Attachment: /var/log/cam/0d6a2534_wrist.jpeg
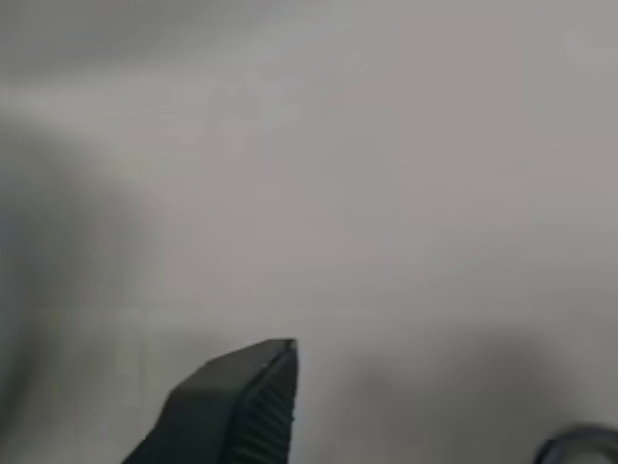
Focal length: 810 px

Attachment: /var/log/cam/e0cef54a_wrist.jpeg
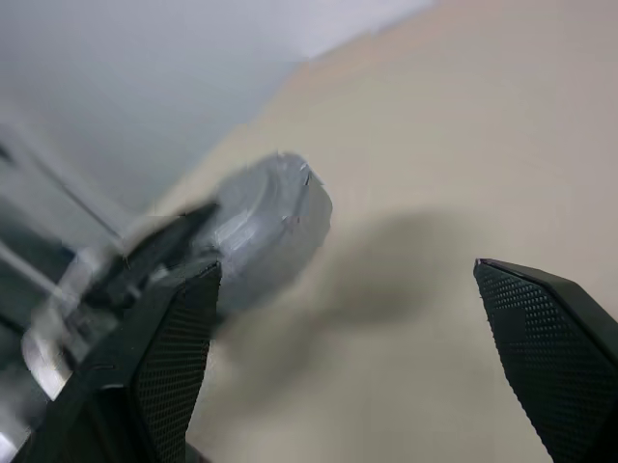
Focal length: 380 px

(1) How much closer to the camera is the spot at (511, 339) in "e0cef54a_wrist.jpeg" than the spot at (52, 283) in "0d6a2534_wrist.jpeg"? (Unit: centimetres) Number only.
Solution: 4.4
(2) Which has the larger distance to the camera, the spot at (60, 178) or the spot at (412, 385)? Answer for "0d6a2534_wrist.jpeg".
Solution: spot at (60, 178)
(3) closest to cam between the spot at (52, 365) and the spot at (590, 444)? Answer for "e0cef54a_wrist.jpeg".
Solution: spot at (590, 444)
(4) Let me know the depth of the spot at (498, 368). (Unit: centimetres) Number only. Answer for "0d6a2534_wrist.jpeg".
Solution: 11.5
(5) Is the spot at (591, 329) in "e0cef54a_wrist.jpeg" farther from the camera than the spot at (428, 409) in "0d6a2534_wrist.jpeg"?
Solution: No.
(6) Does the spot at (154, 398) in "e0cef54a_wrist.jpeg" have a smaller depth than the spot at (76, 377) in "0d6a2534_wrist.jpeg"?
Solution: Yes.
